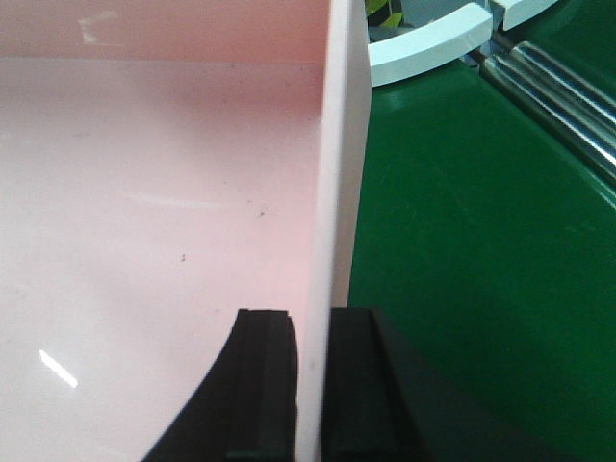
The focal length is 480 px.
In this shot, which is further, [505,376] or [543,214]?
[543,214]

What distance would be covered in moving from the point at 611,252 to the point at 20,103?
17.24 inches

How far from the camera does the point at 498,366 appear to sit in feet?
1.228

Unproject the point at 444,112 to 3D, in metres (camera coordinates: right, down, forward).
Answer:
(0.155, -0.117, 0.540)

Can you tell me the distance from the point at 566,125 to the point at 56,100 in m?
0.463

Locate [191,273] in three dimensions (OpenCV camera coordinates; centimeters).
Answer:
(-4.9, 2.5, 20.1)

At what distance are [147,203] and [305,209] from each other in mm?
69

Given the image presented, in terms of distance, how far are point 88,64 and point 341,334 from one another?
0.204 metres

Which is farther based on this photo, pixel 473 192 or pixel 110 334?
pixel 473 192

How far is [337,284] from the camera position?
4.50 inches

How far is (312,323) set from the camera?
0.309ft

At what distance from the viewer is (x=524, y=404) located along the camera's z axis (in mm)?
356

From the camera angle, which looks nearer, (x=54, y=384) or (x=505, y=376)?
(x=54, y=384)

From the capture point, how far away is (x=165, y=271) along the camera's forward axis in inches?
7.97

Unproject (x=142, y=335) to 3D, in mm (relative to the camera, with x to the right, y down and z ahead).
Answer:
(-68, 50, 198)

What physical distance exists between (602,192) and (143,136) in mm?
412

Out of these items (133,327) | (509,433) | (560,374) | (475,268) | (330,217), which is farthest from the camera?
(475,268)

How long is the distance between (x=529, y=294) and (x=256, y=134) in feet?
0.977

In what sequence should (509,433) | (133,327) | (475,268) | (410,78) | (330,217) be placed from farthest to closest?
(410,78)
(475,268)
(133,327)
(330,217)
(509,433)

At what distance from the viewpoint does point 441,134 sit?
1.705 feet

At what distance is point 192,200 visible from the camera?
8.25 inches

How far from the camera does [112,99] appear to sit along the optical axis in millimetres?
224

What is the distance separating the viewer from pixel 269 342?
0.299 feet
